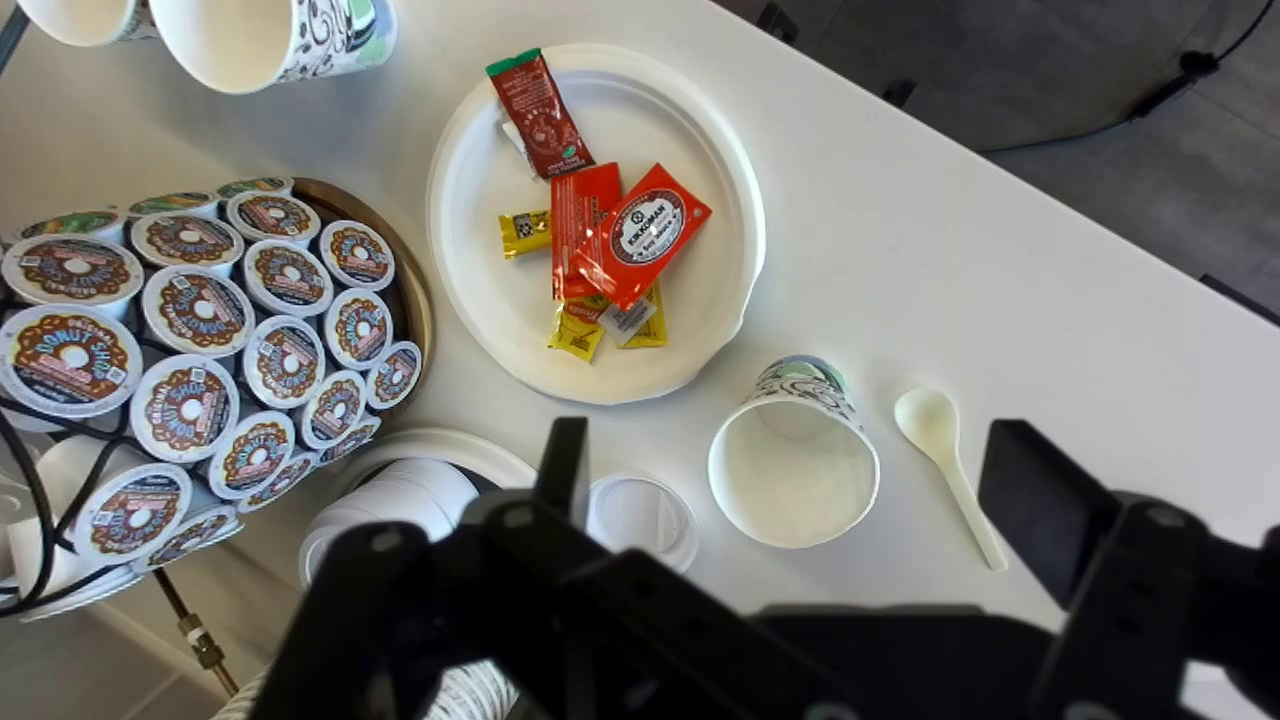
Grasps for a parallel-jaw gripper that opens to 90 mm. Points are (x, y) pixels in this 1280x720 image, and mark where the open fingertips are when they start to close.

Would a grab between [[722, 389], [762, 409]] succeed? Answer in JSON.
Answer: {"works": true}

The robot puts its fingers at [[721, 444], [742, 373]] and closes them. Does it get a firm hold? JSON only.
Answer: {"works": false, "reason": "finger_hits_object"}

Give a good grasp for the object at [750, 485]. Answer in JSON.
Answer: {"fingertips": [[839, 439], [891, 420]]}

